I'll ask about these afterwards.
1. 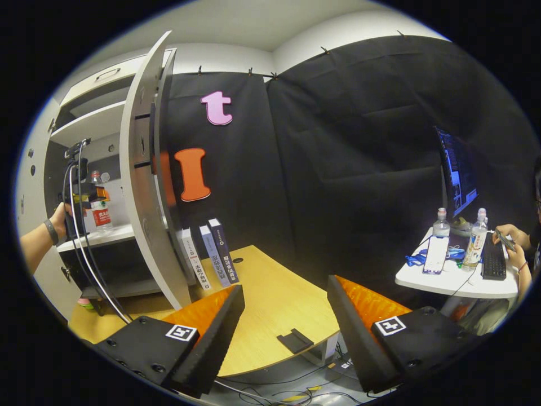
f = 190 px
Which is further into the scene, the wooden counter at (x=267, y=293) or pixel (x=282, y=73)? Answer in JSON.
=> {"estimate": "pixel (x=282, y=73)"}
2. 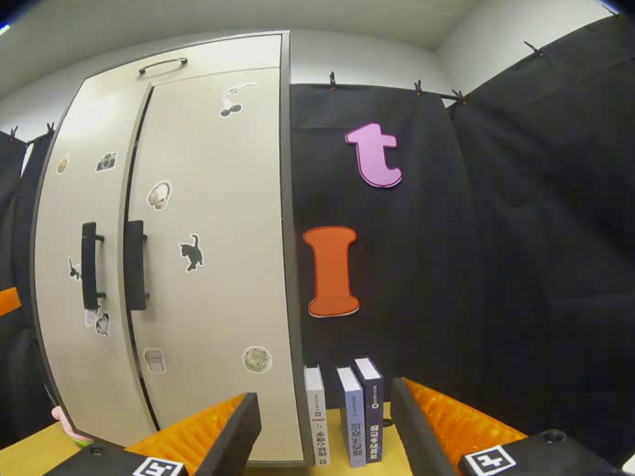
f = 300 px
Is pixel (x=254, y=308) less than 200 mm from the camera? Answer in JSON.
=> {"estimate": false}
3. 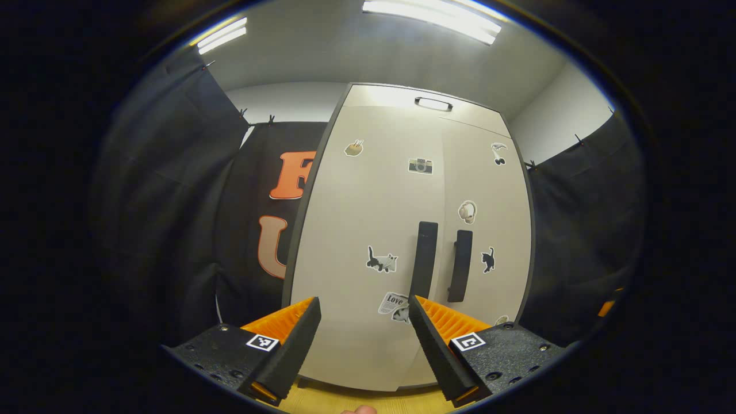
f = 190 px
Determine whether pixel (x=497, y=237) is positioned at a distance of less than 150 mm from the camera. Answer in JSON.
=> {"estimate": false}
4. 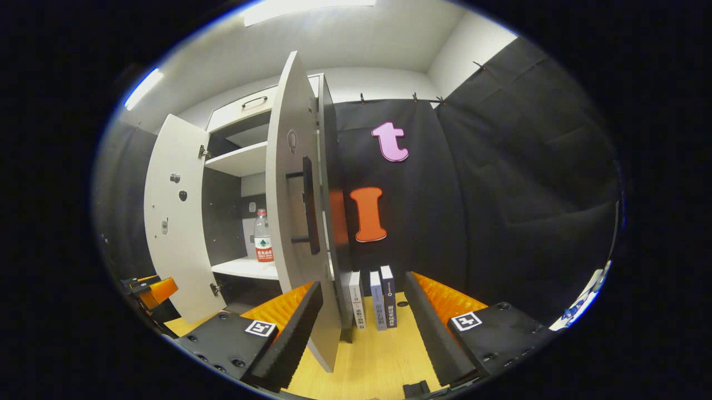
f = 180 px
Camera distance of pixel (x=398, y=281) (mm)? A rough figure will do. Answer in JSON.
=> {"estimate_mm": 860}
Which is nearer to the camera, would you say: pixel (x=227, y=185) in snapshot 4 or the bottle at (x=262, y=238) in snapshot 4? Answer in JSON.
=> {"estimate": "bottle at (x=262, y=238) in snapshot 4"}
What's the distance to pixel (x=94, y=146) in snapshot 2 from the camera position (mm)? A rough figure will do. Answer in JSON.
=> {"estimate_mm": 423}
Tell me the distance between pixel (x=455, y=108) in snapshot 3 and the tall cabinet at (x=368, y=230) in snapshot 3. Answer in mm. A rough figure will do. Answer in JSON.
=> {"estimate_mm": 519}
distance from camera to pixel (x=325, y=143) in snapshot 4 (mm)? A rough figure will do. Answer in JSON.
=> {"estimate_mm": 463}
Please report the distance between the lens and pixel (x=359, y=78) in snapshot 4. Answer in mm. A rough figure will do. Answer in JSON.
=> {"estimate_mm": 1503}
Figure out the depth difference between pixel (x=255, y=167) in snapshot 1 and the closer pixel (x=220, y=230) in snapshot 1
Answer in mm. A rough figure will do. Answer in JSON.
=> {"estimate_mm": 424}
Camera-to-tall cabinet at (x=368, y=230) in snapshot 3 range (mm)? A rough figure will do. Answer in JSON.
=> {"estimate_mm": 326}
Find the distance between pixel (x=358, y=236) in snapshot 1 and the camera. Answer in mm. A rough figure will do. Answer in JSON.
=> {"estimate_mm": 869}
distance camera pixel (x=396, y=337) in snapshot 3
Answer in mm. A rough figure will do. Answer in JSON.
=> {"estimate_mm": 260}
